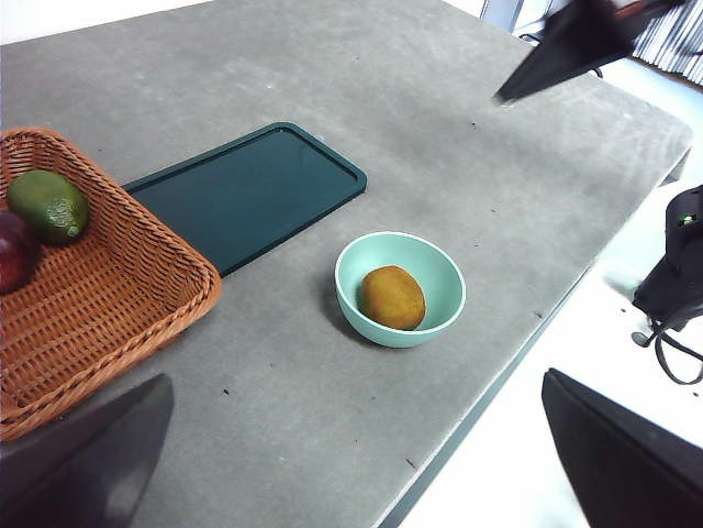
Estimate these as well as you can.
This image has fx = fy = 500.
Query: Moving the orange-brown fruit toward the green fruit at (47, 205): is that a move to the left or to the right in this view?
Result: Left.
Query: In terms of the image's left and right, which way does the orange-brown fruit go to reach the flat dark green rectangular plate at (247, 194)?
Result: Left.
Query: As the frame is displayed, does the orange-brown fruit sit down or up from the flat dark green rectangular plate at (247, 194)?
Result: Down.
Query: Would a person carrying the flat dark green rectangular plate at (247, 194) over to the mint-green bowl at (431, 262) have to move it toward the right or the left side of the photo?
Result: Right.
